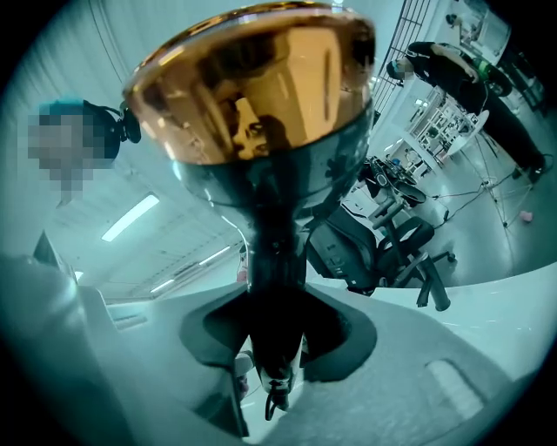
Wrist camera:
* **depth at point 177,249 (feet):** 10
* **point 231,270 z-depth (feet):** 14
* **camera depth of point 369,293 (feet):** 3
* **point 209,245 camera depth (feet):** 12
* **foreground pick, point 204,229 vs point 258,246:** point 258,246
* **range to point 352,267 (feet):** 4
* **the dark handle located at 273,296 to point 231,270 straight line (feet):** 16
